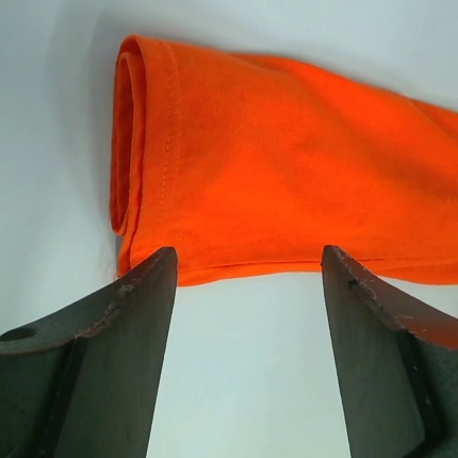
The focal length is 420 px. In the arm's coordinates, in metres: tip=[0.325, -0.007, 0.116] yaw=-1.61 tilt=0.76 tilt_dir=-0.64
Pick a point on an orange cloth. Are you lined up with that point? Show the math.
Orange cloth: at (255, 160)
Spot straight below the gripper: (177, 203)
Error right in the picture ≈ 0.045 m
Error up in the picture ≈ 0.019 m
Picture right, in the arm's axes = (cos(yaw), sin(yaw)) = (cos(-1.61), sin(-1.61)) = (-0.039, -0.999)
Picture up, in the arm's axes = (-sin(yaw), cos(yaw)) = (0.999, -0.039)
Move = error right · picture right + error up · picture up = 0.045 · (-0.039, -0.999) + 0.019 · (0.999, -0.039) = (0.017, -0.046) m
Goal = tip + move = (0.325, -0.007) + (0.017, -0.046) = (0.342, -0.053) m
Distance to move = √(0.017² + (-0.046)²) = 0.049 m
Lined up (within 0.02 m)? 0.049 ≥ 0.02, so no
